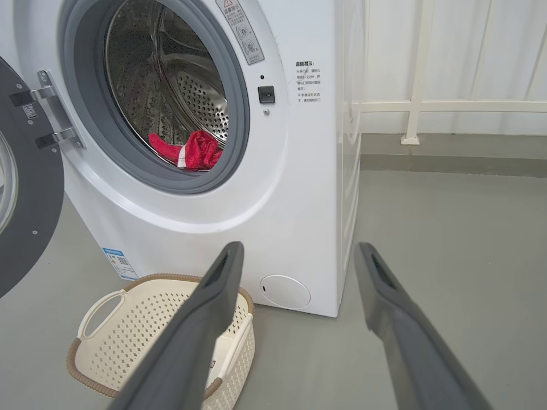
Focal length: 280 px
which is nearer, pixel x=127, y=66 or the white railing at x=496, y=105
Pixel x=127, y=66, it seems.
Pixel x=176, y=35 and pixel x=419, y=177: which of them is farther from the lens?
pixel x=419, y=177
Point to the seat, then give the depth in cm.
I don't see any seat in this image.
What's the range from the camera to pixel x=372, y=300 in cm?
Close to 8.6 cm.
